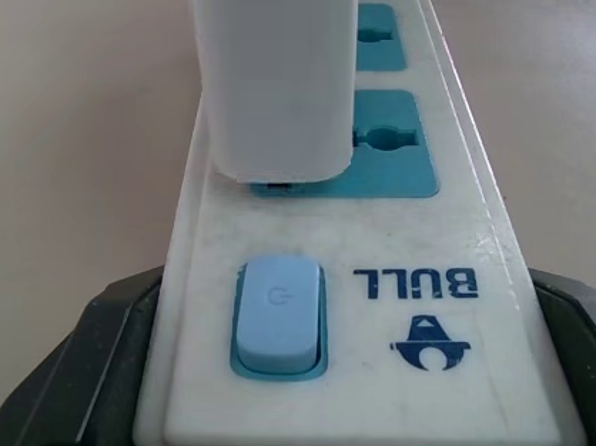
What width must the gripper clear to close on the pale blue switch at [277, 331]? Tell me briefly.

The breadth of the pale blue switch at [277, 331] is about 1.1 centimeters.

What's the z-distance of the pale blue switch at [277, 331] from the camera? Tell me briefly.

Along the camera's viewing axis, the pale blue switch at [277, 331] is 7.5 centimeters out.

